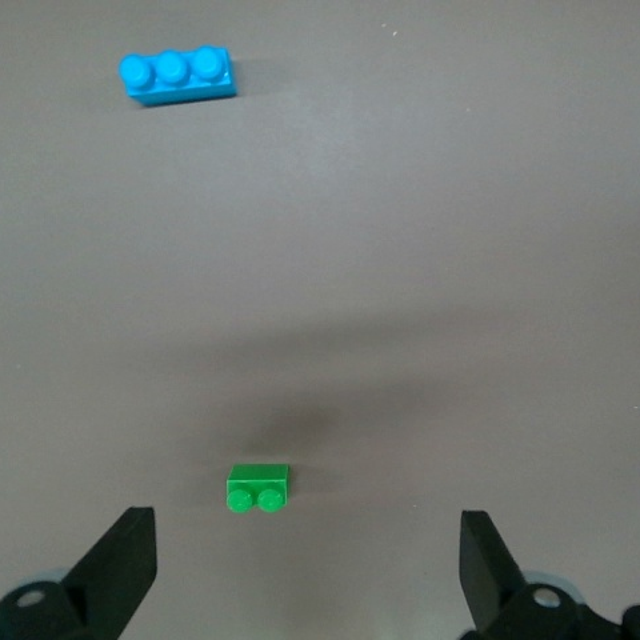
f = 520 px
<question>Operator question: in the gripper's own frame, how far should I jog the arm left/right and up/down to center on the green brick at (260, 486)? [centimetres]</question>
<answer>left: 7.6, down: 13.8</answer>
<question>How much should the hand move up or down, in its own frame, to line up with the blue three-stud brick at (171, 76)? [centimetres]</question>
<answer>up: 25.4</answer>
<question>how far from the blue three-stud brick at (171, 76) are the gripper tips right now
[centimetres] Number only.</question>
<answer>42.3</answer>
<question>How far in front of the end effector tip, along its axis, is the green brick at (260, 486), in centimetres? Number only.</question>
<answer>36.6</answer>
